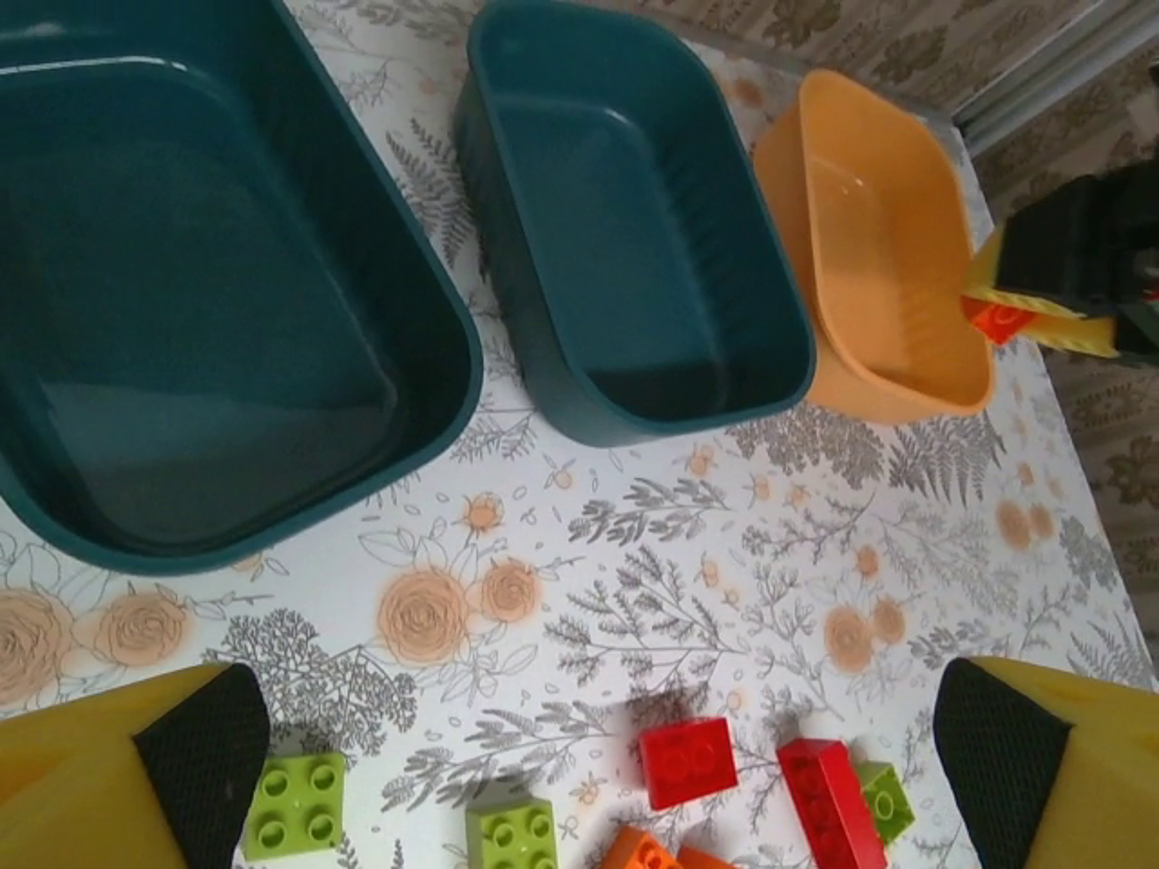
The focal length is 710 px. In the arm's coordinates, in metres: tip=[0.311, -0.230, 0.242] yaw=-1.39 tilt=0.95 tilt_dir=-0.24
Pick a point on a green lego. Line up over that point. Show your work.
Green lego: pixel (509, 837)
Where the gripper would land: (312, 714)
Error right in the image ≈ 0.078 m
Error up in the image ≈ -0.046 m
Image right, in the arm's axes = (cos(yaw), sin(yaw)) = (cos(-1.39), sin(-1.39)) = (0.180, -0.984)
Image up, in the arm's axes = (-sin(yaw), cos(yaw)) = (0.984, 0.180)
Move = error right × image right + error up × image up = 0.078 × (0.180, -0.984) + (-0.046) × (0.984, 0.180) = (-0.031, -0.085) m
New position = tip + move = (0.311, -0.230) + (-0.031, -0.085) = (0.280, -0.315) m
Distance to move = √((-0.031)² + (-0.085)²) = 0.090 m
Already lined up (within 0.02 m)? 0.090 ≥ 0.02, so no
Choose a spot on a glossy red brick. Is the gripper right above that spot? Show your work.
Glossy red brick: pixel (690, 764)
Where the gripper would land: (312, 714)
Error right in the image ≈ 0.167 m
Error up in the image ≈ -0.022 m
Image right, in the arm's axes = (cos(yaw), sin(yaw)) = (cos(-1.39), sin(-1.39)) = (0.180, -0.984)
Image up, in the arm's axes = (-sin(yaw), cos(yaw)) = (0.984, 0.180)
Move = error right × image right + error up × image up = 0.167 × (0.180, -0.984) + (-0.022) × (0.984, 0.180) = (0.008, -0.168) m
New position = tip + move = (0.311, -0.230) + (0.008, -0.168) = (0.319, -0.398) m
Distance to move = √(0.008² + (-0.168)²) = 0.168 m
Lined up (within 0.02 m)? 0.168 ≥ 0.02, so no
